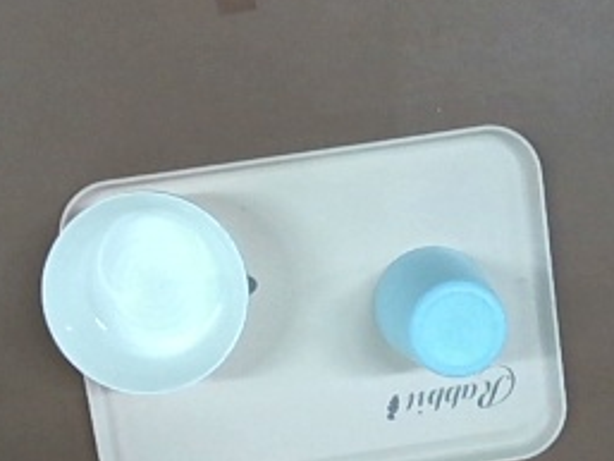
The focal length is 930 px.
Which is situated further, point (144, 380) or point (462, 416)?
point (462, 416)

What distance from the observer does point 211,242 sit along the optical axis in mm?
556

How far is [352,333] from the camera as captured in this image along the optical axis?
0.599 m

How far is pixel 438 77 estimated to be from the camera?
589 mm

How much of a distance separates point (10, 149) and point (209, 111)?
12.6 cm

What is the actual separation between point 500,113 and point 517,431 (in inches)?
8.20

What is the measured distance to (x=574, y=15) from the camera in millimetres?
591

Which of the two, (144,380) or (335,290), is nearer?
(144,380)

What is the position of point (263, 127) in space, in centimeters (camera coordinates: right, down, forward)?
(-2.7, -6.4, 58.5)

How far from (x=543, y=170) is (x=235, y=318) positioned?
0.723 feet

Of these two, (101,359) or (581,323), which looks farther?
(581,323)

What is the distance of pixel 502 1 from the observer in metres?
0.587

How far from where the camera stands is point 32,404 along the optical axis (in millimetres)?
590

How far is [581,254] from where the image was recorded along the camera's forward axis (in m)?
0.606

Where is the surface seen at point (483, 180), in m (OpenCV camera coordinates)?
(0.112, -0.032, 0.595)

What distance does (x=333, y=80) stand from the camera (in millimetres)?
585

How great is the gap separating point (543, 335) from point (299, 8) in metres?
0.262

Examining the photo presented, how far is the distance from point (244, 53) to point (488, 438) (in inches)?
11.63

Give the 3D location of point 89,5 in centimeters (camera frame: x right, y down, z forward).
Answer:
(-13.4, -13.8, 57.0)

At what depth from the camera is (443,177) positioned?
594mm
